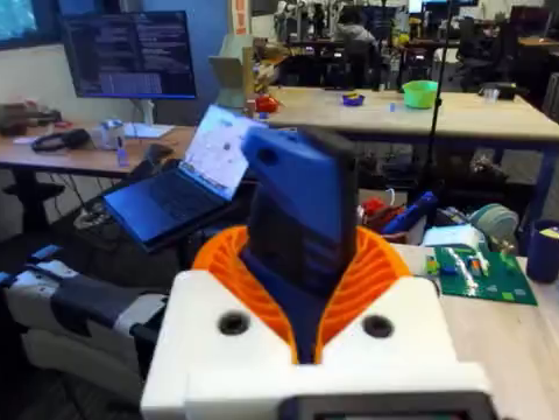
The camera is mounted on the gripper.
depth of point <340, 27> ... 4.29 m
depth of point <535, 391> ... 0.57 m
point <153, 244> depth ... 0.96 m
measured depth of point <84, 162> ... 1.65 m
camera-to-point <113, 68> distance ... 1.89 m
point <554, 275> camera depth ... 0.77 m
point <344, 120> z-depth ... 2.25 m
